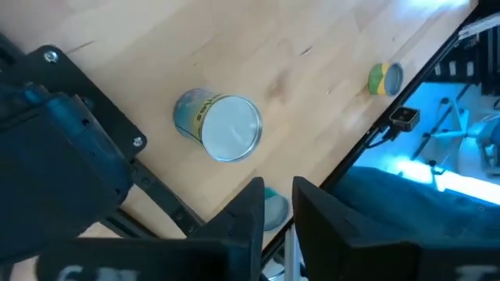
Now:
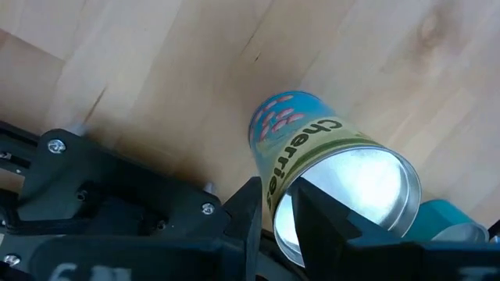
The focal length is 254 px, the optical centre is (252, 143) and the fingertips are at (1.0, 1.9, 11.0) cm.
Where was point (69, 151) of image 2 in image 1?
[57, 65]
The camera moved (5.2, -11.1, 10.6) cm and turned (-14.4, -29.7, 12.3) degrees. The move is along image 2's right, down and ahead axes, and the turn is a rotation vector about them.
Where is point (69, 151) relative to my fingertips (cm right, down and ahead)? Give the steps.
In image 1: (57, 65)
Lens distortion: small
Without the rotation = (57, 65) rotated by (14.4, 29.7, -12.3) degrees = (193, 41)
Parallax in x = 193 - 69 = 124 px
Pixels from centre = 193 - 252 = -59 px
Depth = (focal length * move right - pixels from centre * move ahead) / parallax = (254 * 5.2 - (-59) * 10.6) / 124 = (1320.8 - (-625.4)) / 124 = 1946.2 / 124 = 15.7 cm
Right of the camera ~ -11.5 cm
Down from the camera ~ 0.5 cm
From the fingertips = (right, down, depth) - fingertips = (-11.5, 0.5, 15.7) - (1.0, 1.9, 11.0) = (-12.5, -1.4, 4.7) cm
Between the fingers? no
